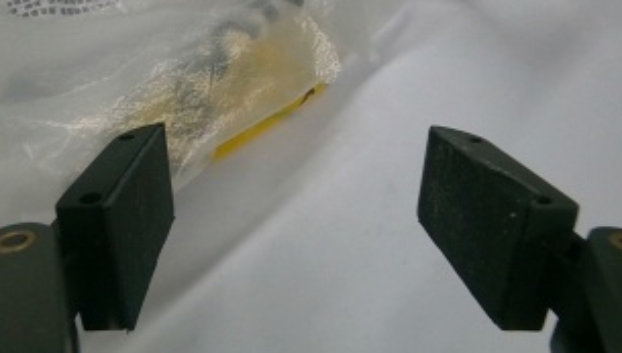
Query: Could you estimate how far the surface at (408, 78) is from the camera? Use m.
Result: 0.224 m.
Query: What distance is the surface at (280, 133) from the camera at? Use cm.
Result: 19.1 cm.
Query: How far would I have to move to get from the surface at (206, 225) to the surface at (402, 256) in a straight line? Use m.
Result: 0.074 m.
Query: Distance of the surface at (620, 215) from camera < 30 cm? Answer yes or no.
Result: Yes.
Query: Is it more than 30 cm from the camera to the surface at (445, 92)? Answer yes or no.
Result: No.
